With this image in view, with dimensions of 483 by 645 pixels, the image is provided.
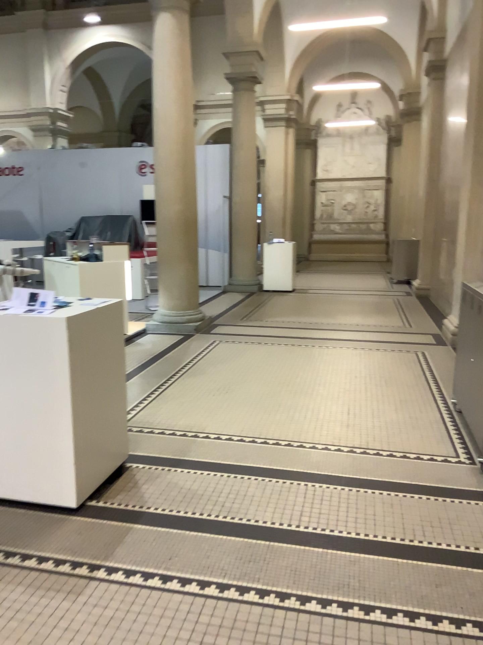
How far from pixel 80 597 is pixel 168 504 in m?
0.73

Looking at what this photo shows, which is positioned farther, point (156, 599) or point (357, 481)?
point (357, 481)

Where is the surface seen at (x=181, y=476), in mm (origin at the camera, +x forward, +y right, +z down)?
(3033, -336, 910)

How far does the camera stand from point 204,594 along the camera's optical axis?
2.07 metres

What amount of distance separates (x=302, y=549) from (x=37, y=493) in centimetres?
138

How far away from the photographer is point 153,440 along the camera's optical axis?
351 centimetres

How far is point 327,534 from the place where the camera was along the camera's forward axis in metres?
2.47

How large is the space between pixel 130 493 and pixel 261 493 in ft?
2.27

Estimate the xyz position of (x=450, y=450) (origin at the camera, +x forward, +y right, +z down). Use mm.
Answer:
(3348, 1313, 847)

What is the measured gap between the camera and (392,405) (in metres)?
4.15

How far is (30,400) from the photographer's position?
105 inches

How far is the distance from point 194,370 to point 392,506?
8.59 ft

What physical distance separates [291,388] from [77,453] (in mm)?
2284

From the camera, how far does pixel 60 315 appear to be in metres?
2.56

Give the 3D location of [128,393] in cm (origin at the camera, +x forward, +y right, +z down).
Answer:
(436, -91, 63)

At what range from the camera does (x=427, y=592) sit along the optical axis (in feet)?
6.85

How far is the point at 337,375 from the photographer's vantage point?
4.89 meters

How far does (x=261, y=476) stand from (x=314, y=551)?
2.43 feet

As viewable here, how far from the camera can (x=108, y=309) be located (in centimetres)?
282
